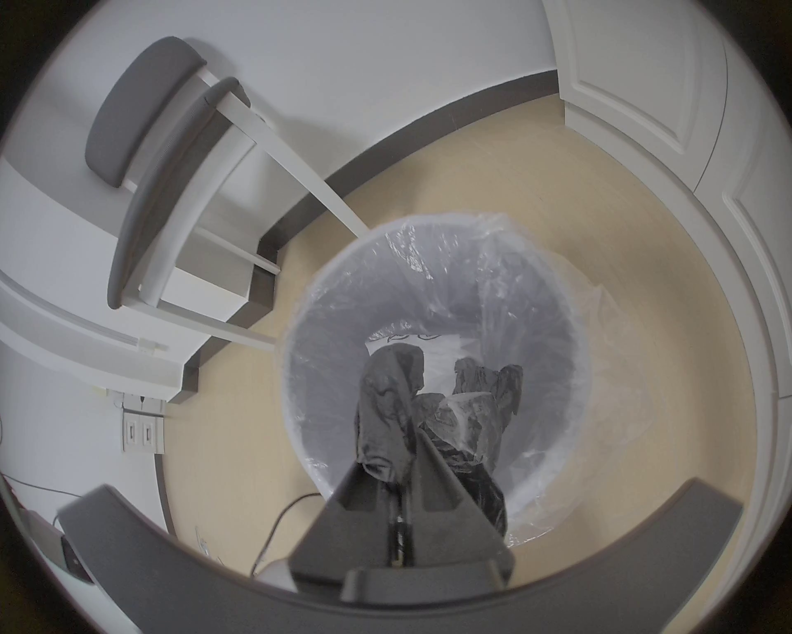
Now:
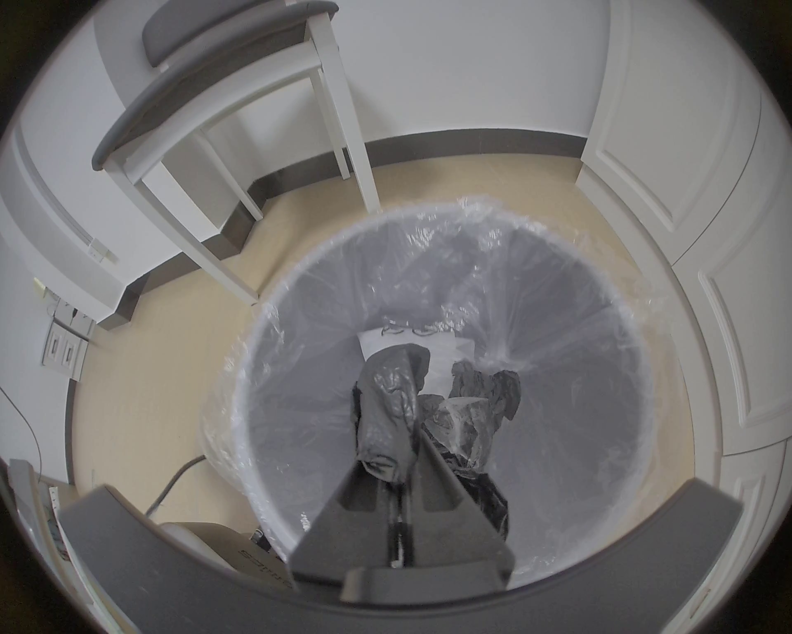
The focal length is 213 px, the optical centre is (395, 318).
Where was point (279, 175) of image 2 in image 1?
[280, 225]
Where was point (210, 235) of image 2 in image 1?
[239, 306]
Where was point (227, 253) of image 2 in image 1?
[258, 315]
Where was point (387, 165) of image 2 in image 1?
[373, 179]
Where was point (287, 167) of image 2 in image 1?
[283, 217]
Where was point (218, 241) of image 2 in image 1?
[248, 308]
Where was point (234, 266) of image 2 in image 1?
[267, 324]
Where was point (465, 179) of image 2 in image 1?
[451, 164]
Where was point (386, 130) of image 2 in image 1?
[358, 145]
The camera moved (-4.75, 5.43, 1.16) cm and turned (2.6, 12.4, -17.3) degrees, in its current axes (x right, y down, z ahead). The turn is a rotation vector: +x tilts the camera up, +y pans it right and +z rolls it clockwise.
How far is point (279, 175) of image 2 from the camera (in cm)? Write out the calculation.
Match in image 1: (280, 225)
Lens distortion: too large to triangulate
Depth by eye ~ 60.4 cm
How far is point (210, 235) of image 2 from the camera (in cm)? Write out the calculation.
Match in image 1: (239, 306)
Lens distortion: too large to triangulate
Depth by eye ~ 47.4 cm
